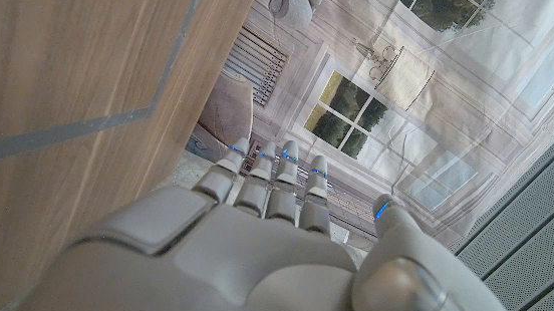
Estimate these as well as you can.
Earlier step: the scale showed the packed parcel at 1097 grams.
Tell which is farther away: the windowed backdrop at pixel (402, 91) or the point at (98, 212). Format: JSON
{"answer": "windowed backdrop at pixel (402, 91)"}

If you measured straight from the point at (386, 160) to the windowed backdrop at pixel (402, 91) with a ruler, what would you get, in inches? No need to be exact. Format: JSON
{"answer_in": 8}

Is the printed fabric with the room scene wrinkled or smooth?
Wrinkled

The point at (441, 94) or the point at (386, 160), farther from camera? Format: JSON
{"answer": "point at (386, 160)"}

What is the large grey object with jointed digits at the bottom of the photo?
It is a robotic hand.

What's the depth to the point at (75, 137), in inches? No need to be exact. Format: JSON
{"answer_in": 10}

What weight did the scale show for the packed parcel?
The scale showed 1097 grams for the packed parcel.

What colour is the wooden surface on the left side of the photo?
The wooden surface is brown.

